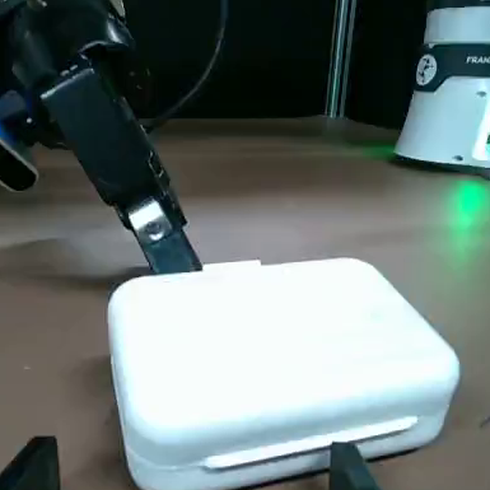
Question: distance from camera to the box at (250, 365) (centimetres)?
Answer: Around 14.6 centimetres

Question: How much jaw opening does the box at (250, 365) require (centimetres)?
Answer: Around 10.6 centimetres

